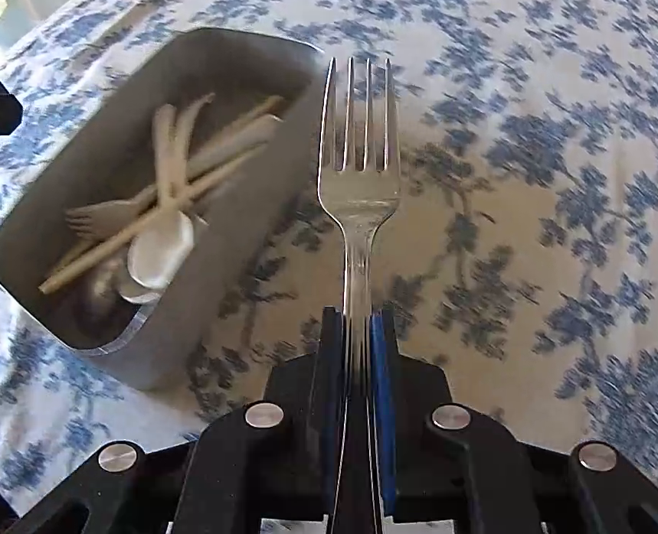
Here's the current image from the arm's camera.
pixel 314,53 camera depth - 254 millimetres
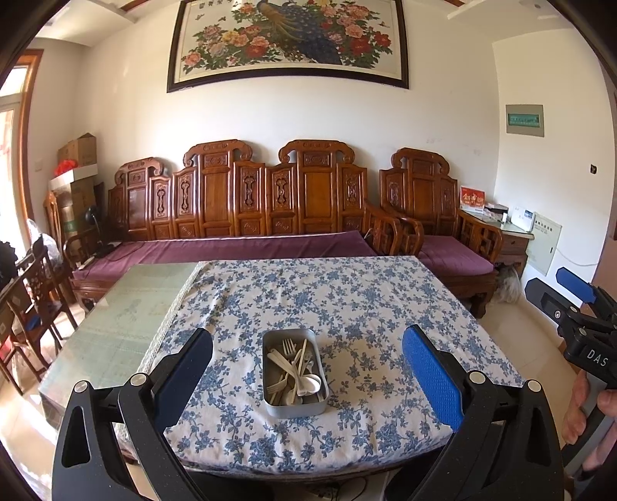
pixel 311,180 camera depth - 1557 millimetres
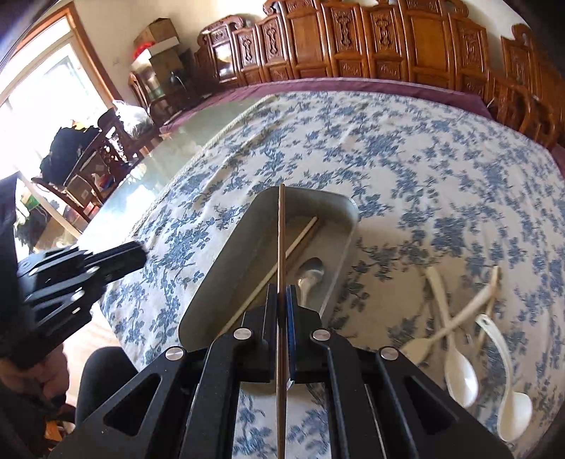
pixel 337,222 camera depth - 260 millimetres
